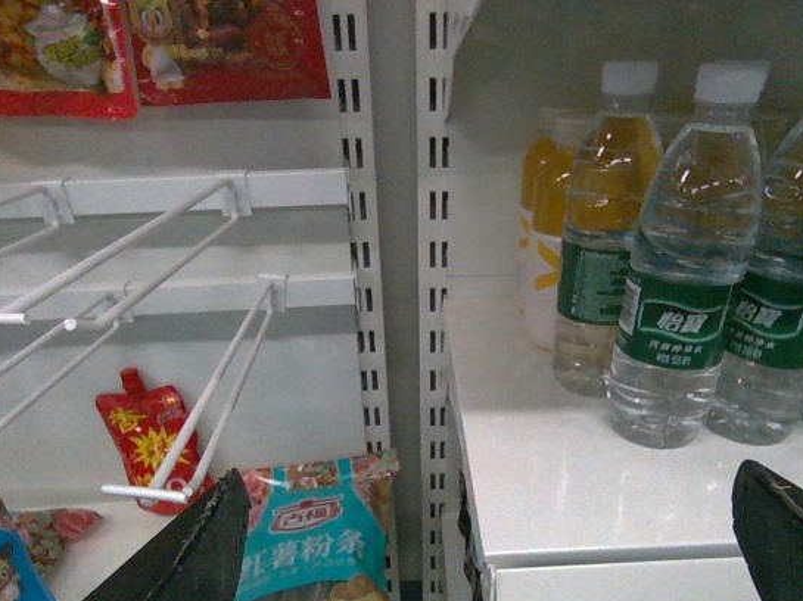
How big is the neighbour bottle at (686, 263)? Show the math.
Real size ≈ 22.4 cm
Edge pixels: (639, 442), (741, 62)
Size in the image = sqrt((741 - 639)^2 + (442 - 62)^2) = 393 px
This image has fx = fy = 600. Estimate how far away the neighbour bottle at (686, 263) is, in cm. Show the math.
Depth = focal length * real size / size in the image = 600 * 22.4 / 393 = 34.2 cm
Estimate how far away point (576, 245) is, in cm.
39.6
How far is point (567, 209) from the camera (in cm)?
39.7
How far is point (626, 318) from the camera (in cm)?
36.6
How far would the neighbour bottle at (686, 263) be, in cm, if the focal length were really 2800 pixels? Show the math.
Depth = focal length * real size / size in the image = 2800 * 22.4 / 393 = 159.6 cm
